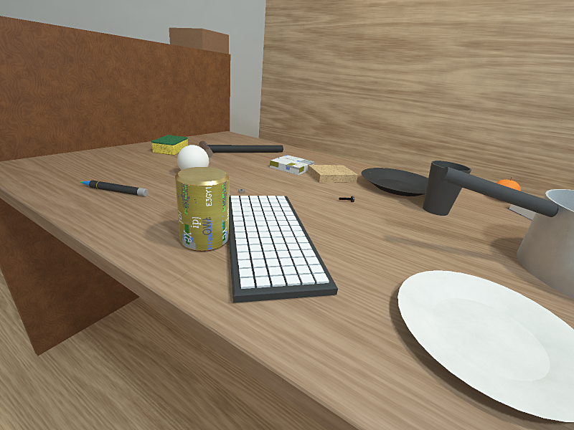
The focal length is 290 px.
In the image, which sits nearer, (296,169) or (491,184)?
(491,184)

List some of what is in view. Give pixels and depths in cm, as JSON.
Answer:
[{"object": "box", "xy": [290, 164], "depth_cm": 82.0}, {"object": "sponge", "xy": [169, 145], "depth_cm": 85.4}, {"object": "plate", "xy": [397, 181], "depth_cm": 82.9}, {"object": "marker", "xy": [116, 188], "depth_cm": 58.0}]

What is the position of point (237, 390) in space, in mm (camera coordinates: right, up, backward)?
(-147, -521, -854)

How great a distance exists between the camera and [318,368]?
0.903 ft

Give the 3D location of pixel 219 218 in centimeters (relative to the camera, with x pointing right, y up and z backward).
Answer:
(-9.7, -0.5, -41.7)

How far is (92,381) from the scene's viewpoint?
33.01 inches

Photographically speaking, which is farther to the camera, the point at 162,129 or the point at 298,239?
the point at 162,129

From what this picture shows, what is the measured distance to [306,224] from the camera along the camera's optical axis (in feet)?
1.775

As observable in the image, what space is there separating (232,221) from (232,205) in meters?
0.062

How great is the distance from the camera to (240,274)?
36.4cm

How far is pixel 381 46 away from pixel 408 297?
105.4 cm

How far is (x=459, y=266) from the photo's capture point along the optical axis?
18.11 inches

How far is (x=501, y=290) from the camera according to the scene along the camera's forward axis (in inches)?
15.36

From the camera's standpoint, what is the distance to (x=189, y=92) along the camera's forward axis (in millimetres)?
1057

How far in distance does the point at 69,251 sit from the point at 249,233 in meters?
0.735

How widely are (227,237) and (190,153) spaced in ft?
1.027

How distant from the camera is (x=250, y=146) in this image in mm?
964
